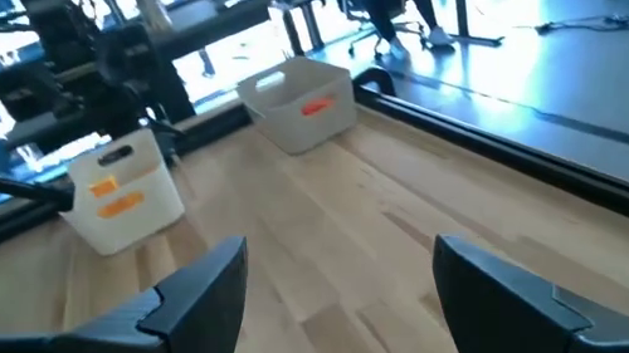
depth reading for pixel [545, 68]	247 centimetres
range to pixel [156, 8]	101 centimetres
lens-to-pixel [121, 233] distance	51 centimetres
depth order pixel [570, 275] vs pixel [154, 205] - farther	pixel [154, 205]
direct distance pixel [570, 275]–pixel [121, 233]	48 centimetres
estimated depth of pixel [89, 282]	48 centimetres
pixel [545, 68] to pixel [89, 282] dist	270 centimetres
